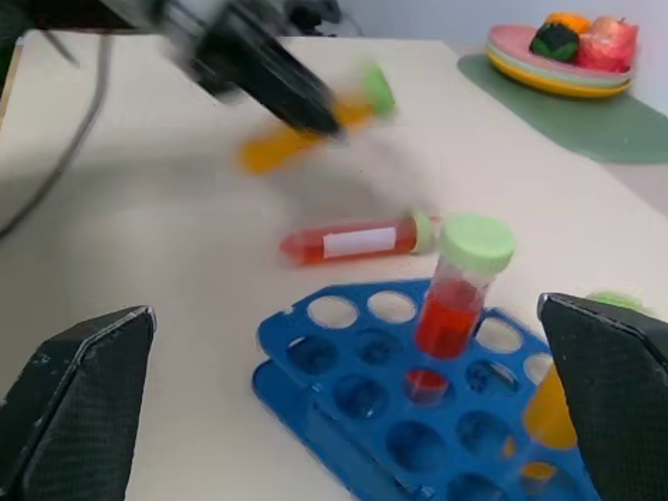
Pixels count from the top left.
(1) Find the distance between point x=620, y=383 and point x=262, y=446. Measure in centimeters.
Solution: Close to 23.6 centimeters.
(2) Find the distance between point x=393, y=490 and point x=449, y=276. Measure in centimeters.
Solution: Close to 10.0 centimeters.
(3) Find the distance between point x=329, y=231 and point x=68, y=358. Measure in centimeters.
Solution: Close to 33.2 centimeters.
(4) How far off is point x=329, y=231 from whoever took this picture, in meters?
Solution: 0.399 meters from the camera.
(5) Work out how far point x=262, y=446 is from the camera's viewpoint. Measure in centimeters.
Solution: Point x=262, y=446 sits about 28.6 centimeters away.
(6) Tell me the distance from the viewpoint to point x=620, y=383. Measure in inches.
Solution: Roughly 3.1 inches.
